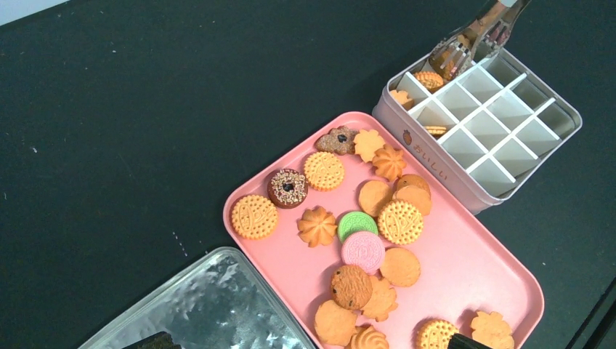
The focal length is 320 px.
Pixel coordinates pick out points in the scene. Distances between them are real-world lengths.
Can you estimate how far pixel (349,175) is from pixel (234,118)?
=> 6.1 inches
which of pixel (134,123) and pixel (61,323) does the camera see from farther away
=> pixel (134,123)
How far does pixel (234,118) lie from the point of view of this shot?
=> 15.2 inches
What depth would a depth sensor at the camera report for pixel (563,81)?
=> 18.4 inches
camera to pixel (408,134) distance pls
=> 14.3 inches
